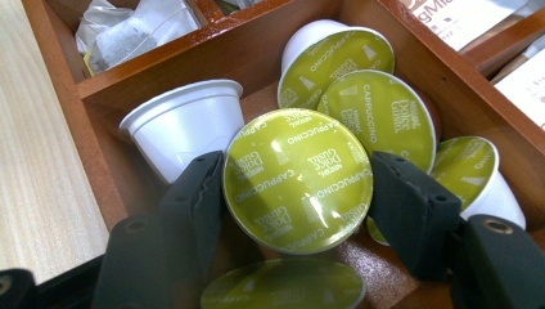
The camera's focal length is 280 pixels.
[request] What's the distance from my viewpoint to the green-lidded capsule at x=297, y=178 (mm)?
[reply] I'd estimate 82 mm.
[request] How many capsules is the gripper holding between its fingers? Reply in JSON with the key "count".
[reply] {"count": 1}
[request] Can you measure pixel x=217, y=83 to the green-lidded capsule at x=297, y=178 (mm)?
[reply] 47 mm or so.
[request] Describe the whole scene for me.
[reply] A black gripper holds a cappuccino capsule with a shiny yellow-green lid above a wooden box with compartments. More white capsules with the same kind of lid lie in the compartment below, and other compartments hold packets. The box sits on a pale wood-grain surface.
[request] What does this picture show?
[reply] It shows a gripper holding a green-topped cappuccino capsule over a divided wooden box of similar capsules and packets.
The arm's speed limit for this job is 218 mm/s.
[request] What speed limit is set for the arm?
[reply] The arm's speed limit is 218 mm/s.
